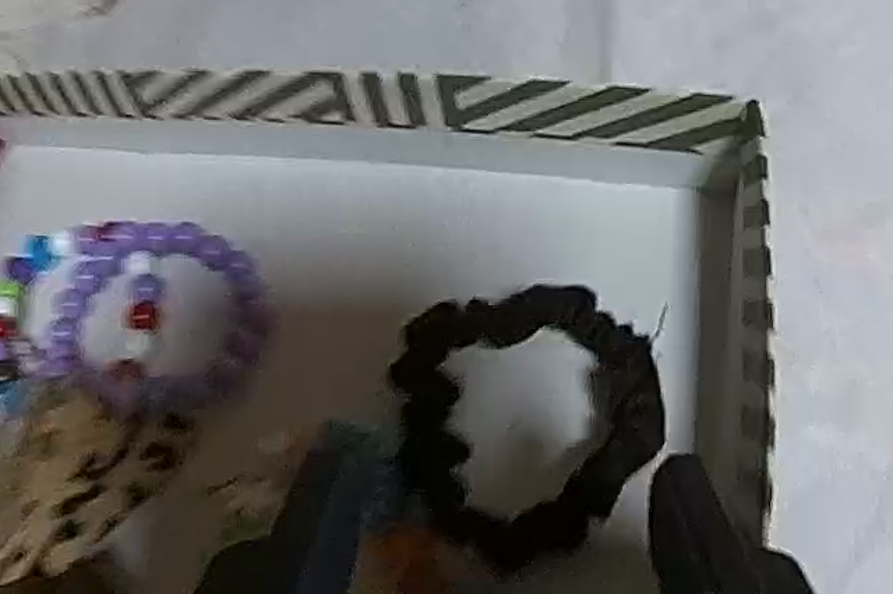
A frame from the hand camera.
answer left or right: which way must the black scrunchie move to be horizontally centred in the image? left
Does the black scrunchie measure more than 2.8 cm in width? yep
